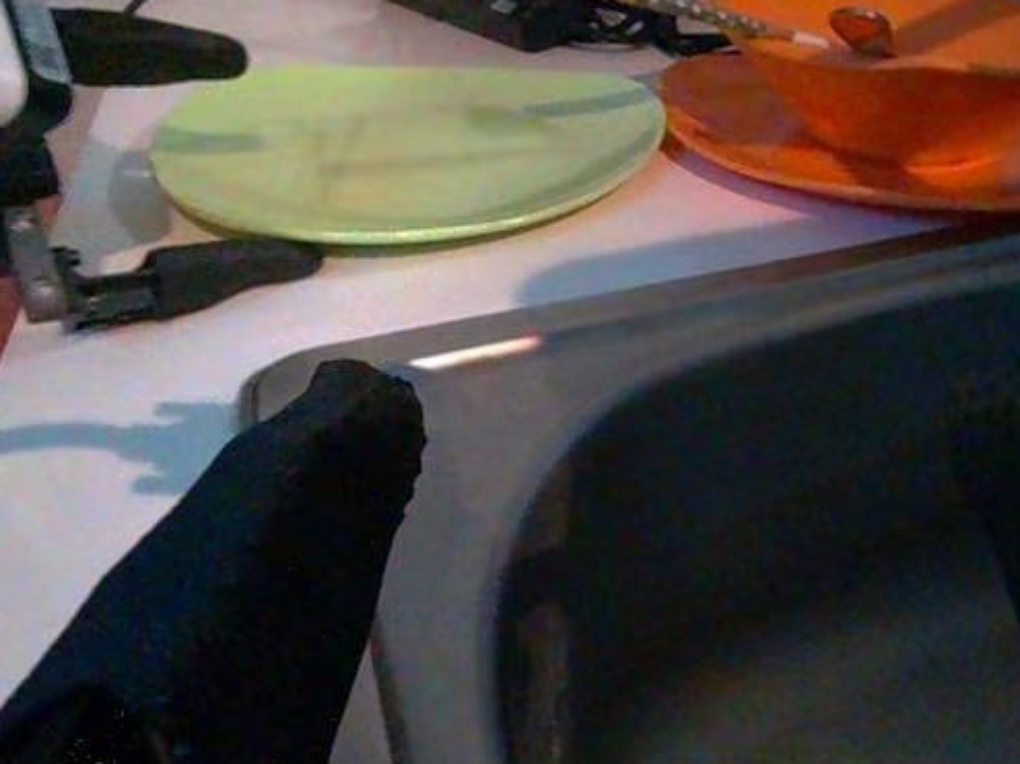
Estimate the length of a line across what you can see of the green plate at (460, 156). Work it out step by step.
Actual size ≈ 21.3 cm
Edges: (153, 150), (645, 161)
Apparent size = √((645 - 153)² + (161 - 150)²) = 492 px
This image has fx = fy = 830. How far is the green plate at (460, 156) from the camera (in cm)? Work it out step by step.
Depth = focal length × actual size / apparent size = 830 × 21.3 / 492 = 35.9 cm
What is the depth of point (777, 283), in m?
0.29
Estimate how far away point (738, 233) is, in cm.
32.4
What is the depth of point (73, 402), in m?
0.23
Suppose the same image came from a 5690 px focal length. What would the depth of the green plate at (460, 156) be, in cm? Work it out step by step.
Depth = focal length × actual size / apparent size = 5690 × 21.3 / 492 = 246.3 cm
